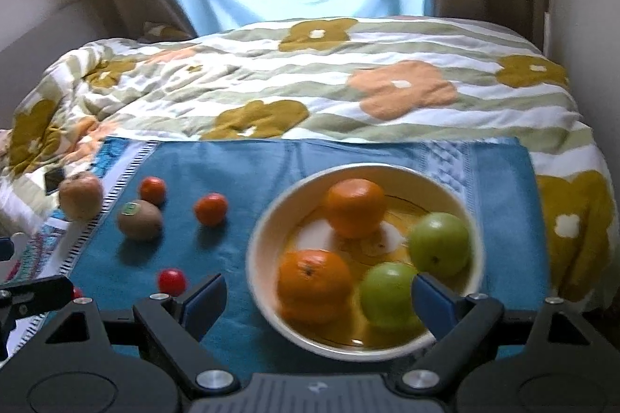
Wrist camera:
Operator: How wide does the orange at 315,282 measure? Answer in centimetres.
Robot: 5.9 cm
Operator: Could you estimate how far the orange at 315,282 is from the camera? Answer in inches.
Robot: 9.9 in
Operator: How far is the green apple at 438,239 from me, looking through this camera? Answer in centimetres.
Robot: 26.3 cm
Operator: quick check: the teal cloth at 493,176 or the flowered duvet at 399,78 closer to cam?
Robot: The teal cloth
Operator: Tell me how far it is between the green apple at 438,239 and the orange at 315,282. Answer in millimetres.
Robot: 101 mm
